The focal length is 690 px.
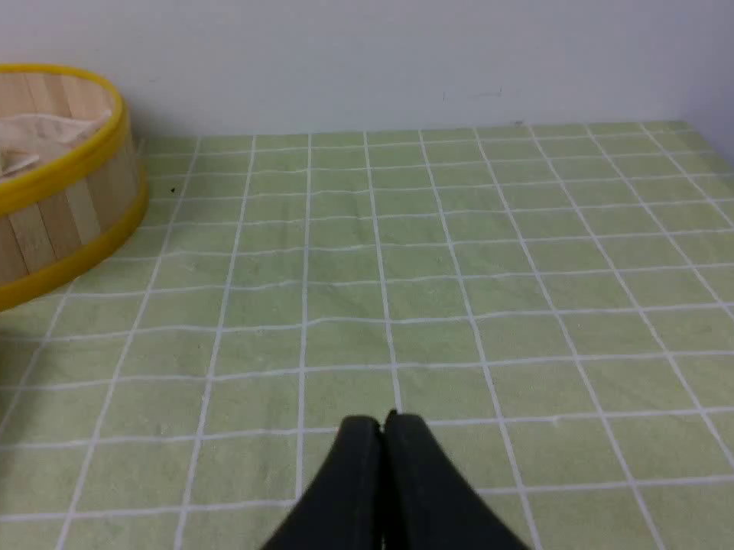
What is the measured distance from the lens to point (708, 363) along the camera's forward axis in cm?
35.6

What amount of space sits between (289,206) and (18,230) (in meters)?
0.18

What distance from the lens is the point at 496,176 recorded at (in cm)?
53.3

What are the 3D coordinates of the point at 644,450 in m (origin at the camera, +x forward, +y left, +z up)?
(0.310, -0.124, -0.078)

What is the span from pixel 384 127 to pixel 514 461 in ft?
1.22

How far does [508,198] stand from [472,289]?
117 millimetres

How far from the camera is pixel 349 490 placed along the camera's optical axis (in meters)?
0.09

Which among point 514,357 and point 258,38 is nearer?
point 514,357

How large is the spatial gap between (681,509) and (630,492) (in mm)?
20

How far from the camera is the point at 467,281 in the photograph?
1.379 ft

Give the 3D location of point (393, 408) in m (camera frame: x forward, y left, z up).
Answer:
(0.334, -0.013, -0.065)

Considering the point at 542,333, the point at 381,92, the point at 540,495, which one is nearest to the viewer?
the point at 540,495

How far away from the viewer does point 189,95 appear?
0.59 m

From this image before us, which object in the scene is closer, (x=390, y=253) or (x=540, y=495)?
(x=540, y=495)

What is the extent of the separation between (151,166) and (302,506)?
519mm

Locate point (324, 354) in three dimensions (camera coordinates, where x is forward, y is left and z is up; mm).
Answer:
(367, 23, -42)

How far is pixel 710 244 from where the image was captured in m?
0.45

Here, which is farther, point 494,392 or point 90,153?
point 90,153

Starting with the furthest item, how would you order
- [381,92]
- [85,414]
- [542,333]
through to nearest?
[381,92] > [542,333] > [85,414]

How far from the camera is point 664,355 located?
1.189ft

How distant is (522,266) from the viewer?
43.2cm

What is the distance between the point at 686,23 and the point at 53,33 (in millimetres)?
505

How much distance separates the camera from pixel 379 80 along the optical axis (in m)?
0.58
